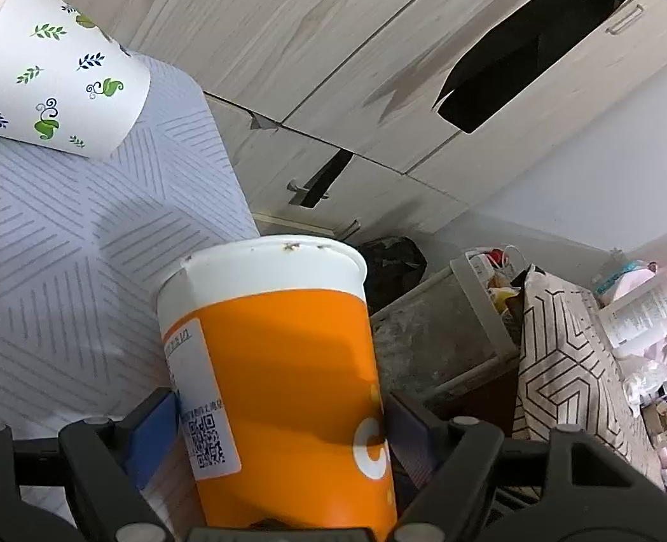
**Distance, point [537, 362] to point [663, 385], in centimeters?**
It's about 43.6 centimeters.

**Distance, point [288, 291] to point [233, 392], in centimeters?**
It's about 3.3 centimeters.

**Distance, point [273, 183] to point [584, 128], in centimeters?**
It's about 86.0 centimeters.

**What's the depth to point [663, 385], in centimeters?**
69.3 centimeters from the camera.

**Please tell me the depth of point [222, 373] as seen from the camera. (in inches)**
5.1 inches or so.

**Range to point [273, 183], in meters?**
0.819 meters from the camera.

